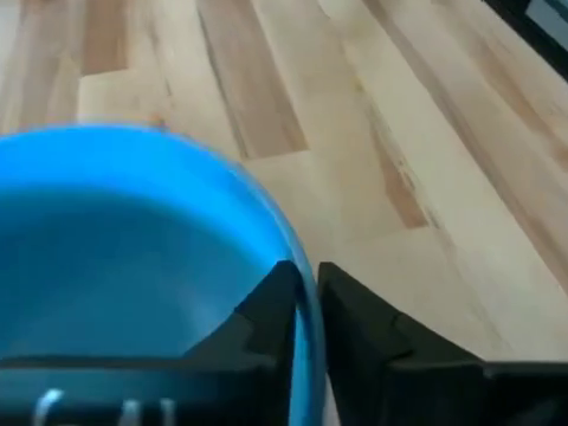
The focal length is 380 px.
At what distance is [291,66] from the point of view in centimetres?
26.9

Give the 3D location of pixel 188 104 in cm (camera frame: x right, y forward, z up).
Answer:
(-6.2, 24.7, 7.0)

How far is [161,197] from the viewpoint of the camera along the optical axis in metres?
0.141

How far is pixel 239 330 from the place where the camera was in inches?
2.58

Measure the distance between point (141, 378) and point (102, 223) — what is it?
123mm

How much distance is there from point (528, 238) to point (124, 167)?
0.191 meters

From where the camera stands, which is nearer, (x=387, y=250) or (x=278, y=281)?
(x=278, y=281)

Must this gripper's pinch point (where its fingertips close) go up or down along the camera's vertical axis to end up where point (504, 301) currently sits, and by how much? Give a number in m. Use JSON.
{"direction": "down", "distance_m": 0.020}

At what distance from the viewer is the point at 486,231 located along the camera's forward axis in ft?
0.640

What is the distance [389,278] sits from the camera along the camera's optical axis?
0.181 metres

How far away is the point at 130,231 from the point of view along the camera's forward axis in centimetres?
14.3

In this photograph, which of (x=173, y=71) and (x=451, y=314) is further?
(x=173, y=71)

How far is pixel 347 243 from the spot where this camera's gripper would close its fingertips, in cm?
8.5

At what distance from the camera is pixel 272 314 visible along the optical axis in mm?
72

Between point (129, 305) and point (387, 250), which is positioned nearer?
point (129, 305)

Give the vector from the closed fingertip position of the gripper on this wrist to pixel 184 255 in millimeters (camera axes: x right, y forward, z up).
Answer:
(-45, 31, 4)

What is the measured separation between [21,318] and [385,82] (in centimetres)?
24.1

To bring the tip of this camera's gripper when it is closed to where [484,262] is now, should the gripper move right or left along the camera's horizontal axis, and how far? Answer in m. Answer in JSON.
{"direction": "right", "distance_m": 0.089}

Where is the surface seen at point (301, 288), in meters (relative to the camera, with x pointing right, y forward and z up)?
(0.004, 0.096, -0.019)

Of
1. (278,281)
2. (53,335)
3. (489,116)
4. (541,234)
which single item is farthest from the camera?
(489,116)

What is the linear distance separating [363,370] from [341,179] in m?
0.153

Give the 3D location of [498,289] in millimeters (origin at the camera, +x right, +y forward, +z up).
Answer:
(100, 178, -35)

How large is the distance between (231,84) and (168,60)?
0.054 meters

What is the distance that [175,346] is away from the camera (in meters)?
0.133

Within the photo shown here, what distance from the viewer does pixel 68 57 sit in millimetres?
275

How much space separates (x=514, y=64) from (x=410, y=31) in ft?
0.255

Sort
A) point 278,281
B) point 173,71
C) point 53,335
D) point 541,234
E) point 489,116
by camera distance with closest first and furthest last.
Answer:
point 278,281
point 53,335
point 541,234
point 489,116
point 173,71
